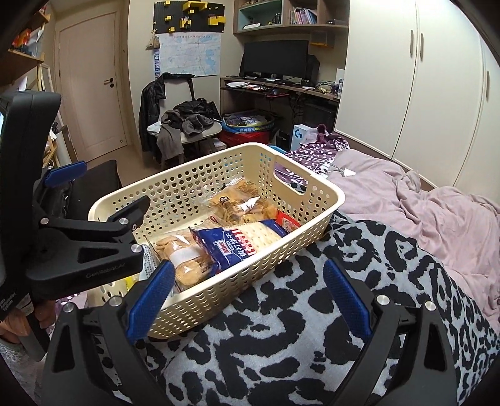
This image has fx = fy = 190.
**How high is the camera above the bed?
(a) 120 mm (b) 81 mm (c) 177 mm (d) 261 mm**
c

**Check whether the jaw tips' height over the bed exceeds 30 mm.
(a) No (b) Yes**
b

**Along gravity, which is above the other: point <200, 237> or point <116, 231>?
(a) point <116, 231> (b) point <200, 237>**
a

